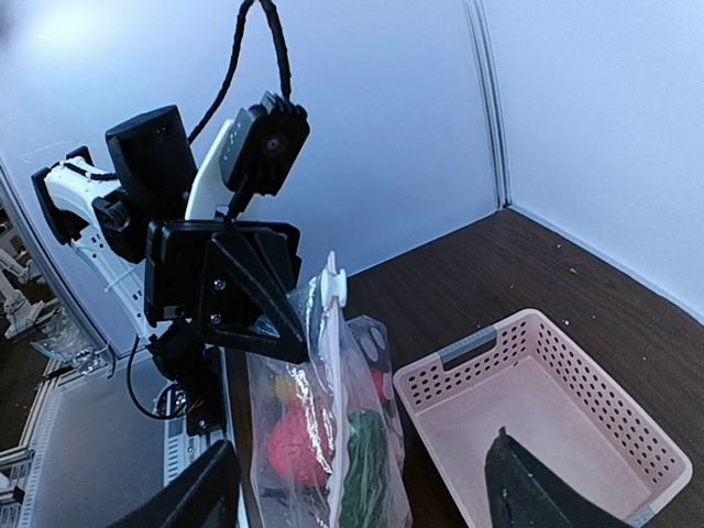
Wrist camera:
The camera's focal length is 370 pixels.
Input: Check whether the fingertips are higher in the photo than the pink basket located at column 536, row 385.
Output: no
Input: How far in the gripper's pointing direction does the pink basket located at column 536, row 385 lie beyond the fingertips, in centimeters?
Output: 27.3
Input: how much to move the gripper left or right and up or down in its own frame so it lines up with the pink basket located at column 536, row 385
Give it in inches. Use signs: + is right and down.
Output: [9.2, 9.4]
